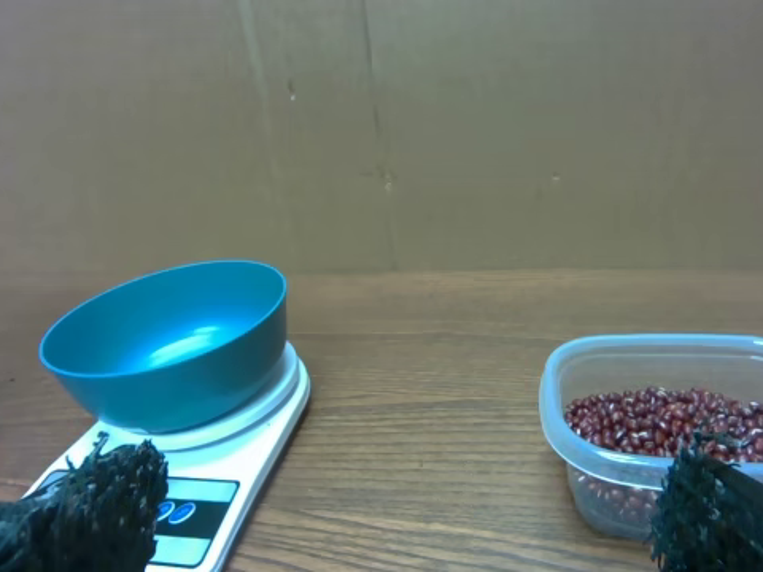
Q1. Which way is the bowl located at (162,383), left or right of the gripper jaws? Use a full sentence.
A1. From the hand's current position, the bowl located at (162,383) is to the left.

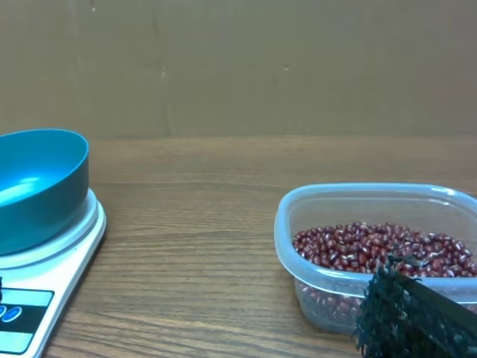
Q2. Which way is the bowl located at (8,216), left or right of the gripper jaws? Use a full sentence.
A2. From the hand's current position, the bowl located at (8,216) is to the left.

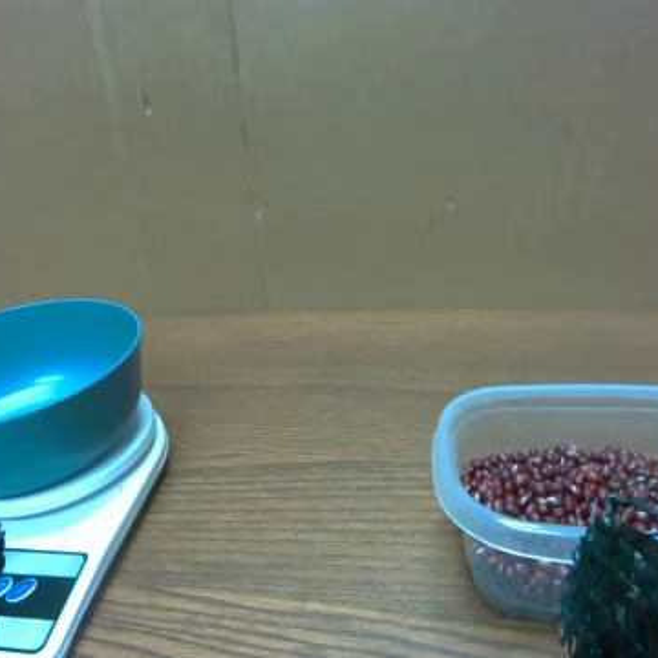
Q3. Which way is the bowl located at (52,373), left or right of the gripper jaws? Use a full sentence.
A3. From the hand's current position, the bowl located at (52,373) is to the left.

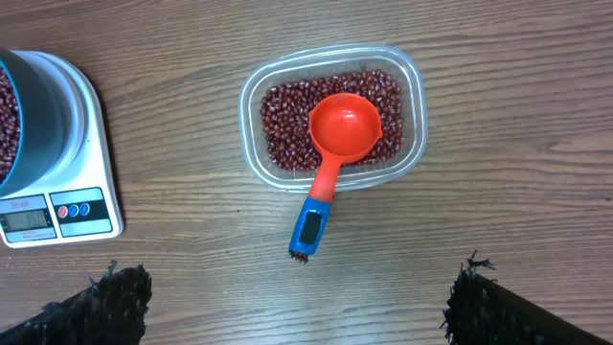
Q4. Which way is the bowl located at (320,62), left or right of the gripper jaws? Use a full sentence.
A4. From the hand's current position, the bowl located at (320,62) is to the right.

